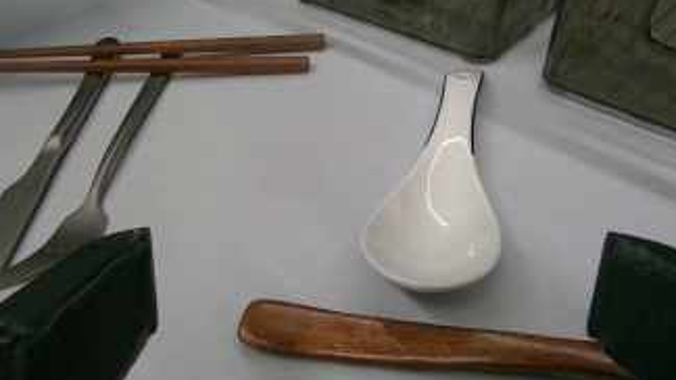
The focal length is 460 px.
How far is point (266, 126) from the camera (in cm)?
21.6
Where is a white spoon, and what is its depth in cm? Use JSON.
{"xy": [430, 232], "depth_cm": 14.6}
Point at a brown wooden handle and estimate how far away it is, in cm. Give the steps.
Location: (284, 328)
Edges: (432, 368), (437, 326)
Size in pixels = sqrt((437 - 432)^2 + (368 - 326)^2) = 42 px
Real size: about 1.2 cm
Depth = focal length * real size / size in pixels = 460 * 1.2 / 42 = 13.1 cm
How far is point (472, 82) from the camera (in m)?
0.192
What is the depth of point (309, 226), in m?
0.171
